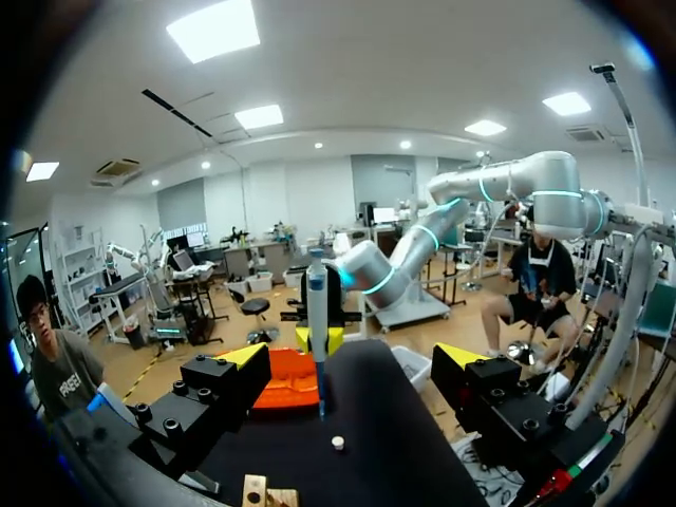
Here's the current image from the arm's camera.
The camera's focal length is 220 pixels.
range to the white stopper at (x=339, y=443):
1.1 ft
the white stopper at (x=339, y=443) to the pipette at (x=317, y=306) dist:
1.0 ft
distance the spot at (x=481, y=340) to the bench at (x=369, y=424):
6.0 ft
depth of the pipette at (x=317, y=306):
0.8 ft
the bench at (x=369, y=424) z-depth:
1.3 ft
